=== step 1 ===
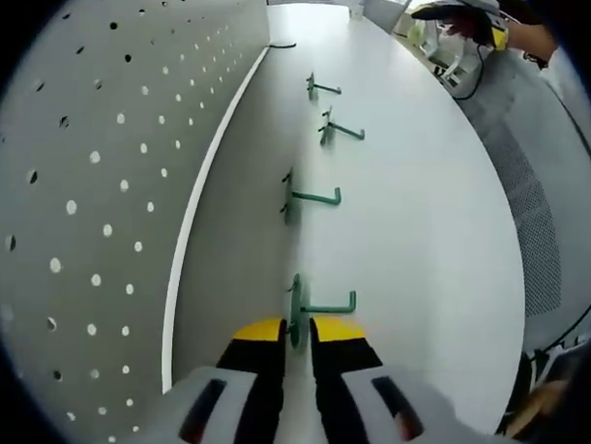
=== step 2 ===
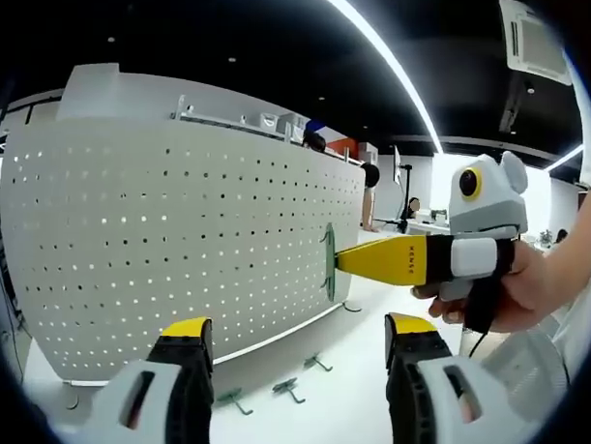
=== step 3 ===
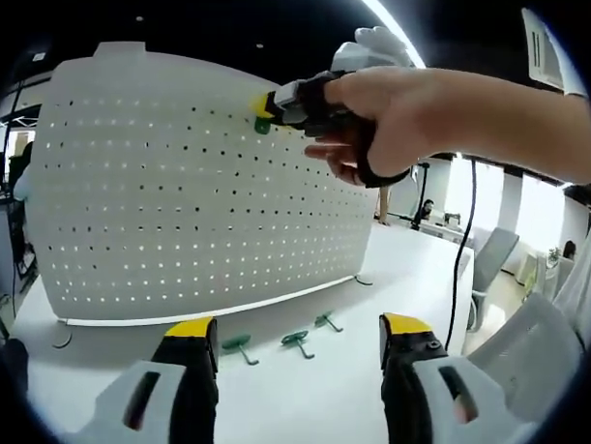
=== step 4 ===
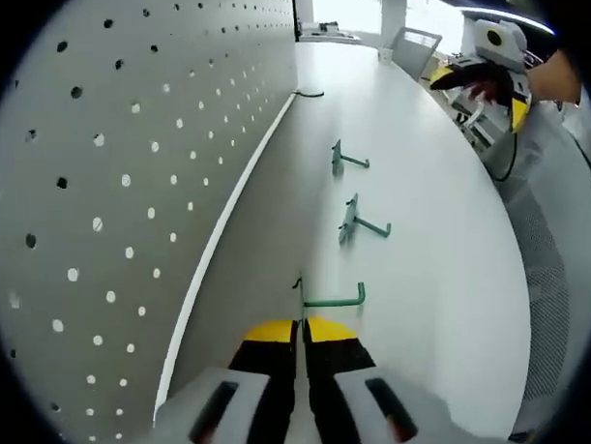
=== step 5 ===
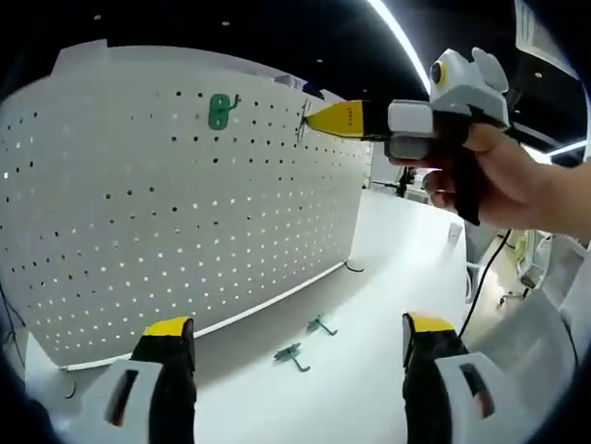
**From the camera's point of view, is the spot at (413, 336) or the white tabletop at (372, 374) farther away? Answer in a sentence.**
Out of the white tabletop at (372, 374) and the spot at (413, 336), the one further from the camera is the white tabletop at (372, 374).

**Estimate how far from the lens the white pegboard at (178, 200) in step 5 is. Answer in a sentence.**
Relative to the camera, the white pegboard at (178, 200) in step 5 sits at a depth of 202 mm.

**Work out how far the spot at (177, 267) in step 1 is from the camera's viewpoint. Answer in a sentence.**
The spot at (177, 267) in step 1 has a depth from the camera of 134 mm.

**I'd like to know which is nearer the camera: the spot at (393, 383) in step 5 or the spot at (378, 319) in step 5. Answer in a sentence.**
Measured from the camera, the closer of the spot at (393, 383) in step 5 and the spot at (378, 319) in step 5 is the spot at (393, 383) in step 5.

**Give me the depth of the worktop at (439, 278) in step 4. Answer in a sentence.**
From where the picture was taken, the worktop at (439, 278) in step 4 is about 137 mm away.

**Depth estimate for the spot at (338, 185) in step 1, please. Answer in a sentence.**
The spot at (338, 185) in step 1 sits 162 mm from the camera.

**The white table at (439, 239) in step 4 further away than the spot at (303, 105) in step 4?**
No

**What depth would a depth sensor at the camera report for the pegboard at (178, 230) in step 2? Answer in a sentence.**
The distance from the camera to the pegboard at (178, 230) in step 2 is 219 mm.

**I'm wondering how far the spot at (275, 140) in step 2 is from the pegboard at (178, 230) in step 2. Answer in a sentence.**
The pegboard at (178, 230) in step 2 and the spot at (275, 140) in step 2 sit about 189 mm from each other.

